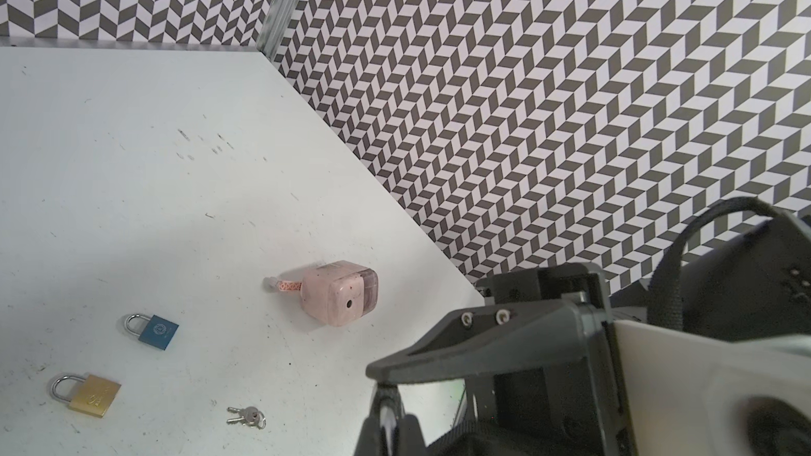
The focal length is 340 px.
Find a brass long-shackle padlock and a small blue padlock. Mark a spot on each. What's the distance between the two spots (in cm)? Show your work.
Brass long-shackle padlock: at (94, 394), depth ~ 27.1 cm
Small blue padlock: at (156, 334), depth ~ 32.0 cm
Difference in the image plane ~ 3.6 cm
Depth difference = 32.0 - 27.1 = 4.9 cm
Straight-line distance = sqrt(difference in the image plane**2 + depth difference**2) = sqrt(3.6**2 + 4.9**2) = 6.1 cm
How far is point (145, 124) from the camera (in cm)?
45.1
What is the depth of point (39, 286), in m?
0.30
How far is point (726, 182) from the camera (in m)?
0.55
